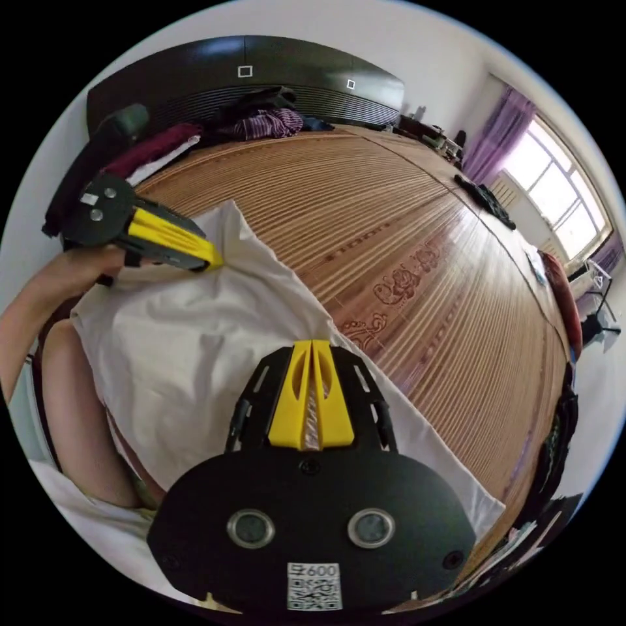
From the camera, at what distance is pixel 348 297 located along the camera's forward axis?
291mm

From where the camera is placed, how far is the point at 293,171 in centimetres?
42.3

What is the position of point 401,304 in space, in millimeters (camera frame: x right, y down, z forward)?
(160, -31, 301)

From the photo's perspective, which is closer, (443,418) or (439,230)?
(443,418)

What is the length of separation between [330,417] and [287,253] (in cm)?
28.9

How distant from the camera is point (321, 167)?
0.453 meters

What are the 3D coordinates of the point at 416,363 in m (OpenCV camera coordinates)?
(0.171, 0.067, 0.266)

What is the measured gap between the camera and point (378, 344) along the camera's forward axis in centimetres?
26.6

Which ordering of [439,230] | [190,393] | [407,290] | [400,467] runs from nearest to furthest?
[400,467] → [190,393] → [407,290] → [439,230]

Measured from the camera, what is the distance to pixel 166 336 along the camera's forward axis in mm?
203

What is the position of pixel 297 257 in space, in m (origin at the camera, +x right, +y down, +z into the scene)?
(-0.021, -0.111, 0.308)

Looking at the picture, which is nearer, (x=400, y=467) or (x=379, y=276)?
(x=400, y=467)

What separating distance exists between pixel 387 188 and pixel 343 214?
0.253 meters

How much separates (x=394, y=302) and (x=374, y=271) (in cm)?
6.8

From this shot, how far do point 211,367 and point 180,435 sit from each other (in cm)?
9.9

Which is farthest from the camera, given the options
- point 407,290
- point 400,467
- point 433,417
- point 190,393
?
point 407,290

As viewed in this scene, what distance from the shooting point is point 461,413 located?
0.245m

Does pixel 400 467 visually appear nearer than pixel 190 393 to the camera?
Yes

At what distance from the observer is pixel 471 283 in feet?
1.192

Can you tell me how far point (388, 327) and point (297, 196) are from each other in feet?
1.149

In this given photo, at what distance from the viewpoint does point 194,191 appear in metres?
0.350

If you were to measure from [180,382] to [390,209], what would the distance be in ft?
1.859

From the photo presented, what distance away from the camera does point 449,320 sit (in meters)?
0.308
